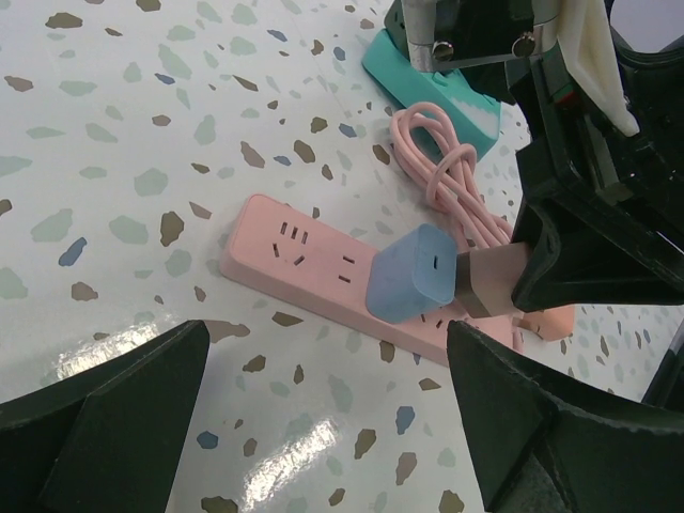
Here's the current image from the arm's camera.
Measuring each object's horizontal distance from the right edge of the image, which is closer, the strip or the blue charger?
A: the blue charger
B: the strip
A
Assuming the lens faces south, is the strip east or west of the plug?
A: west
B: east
B
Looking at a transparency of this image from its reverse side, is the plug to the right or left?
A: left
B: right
A
